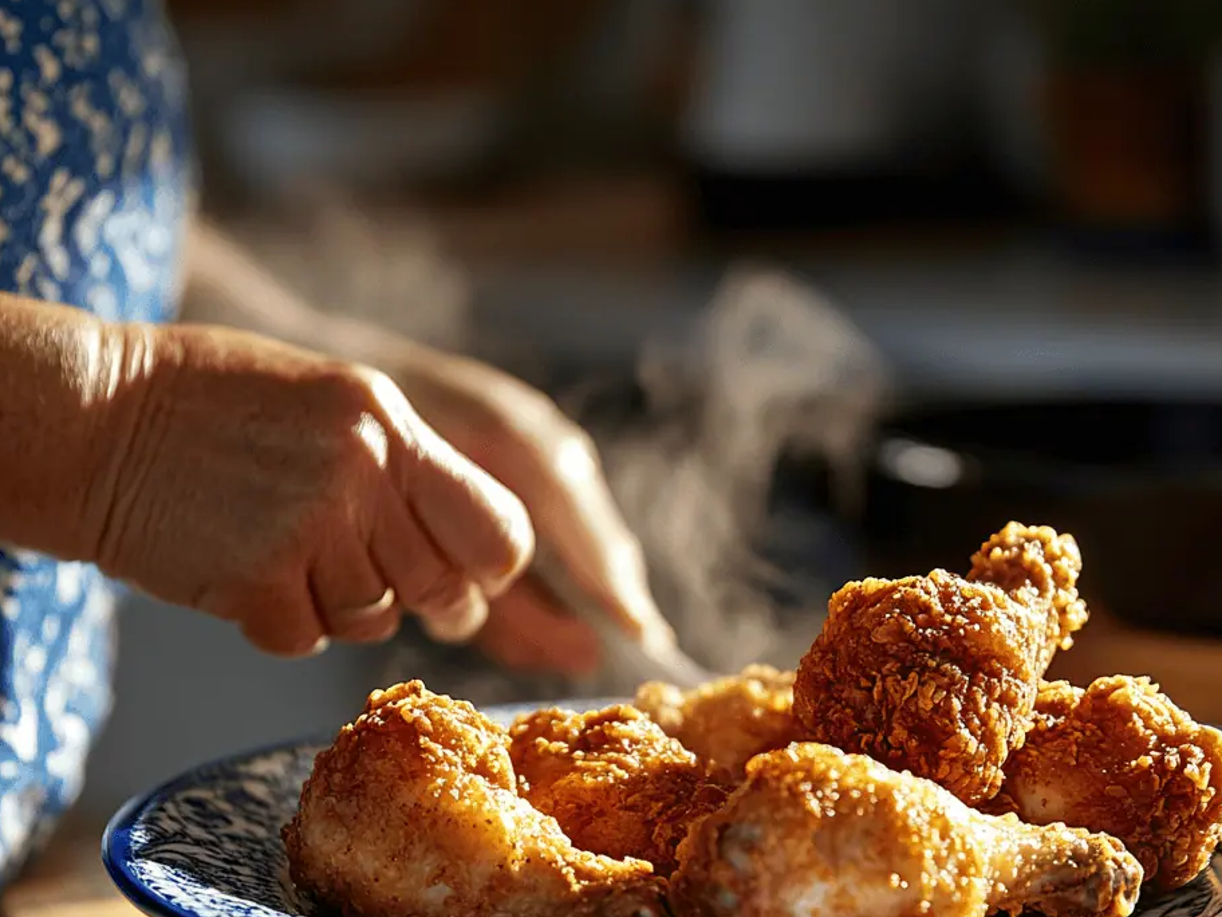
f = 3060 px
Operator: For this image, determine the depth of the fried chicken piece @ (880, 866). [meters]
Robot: 0.757
